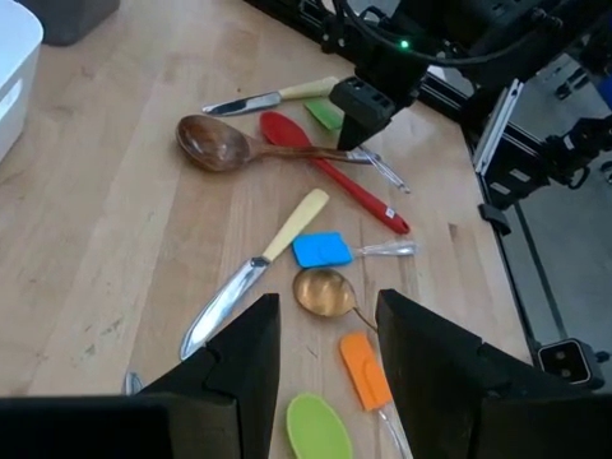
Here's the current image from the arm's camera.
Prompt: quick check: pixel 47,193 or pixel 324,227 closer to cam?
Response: Pixel 47,193

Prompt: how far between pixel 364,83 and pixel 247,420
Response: 14.6 inches

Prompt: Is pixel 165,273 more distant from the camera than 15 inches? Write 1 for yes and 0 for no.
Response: 0

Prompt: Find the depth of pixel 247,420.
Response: 2.6 inches

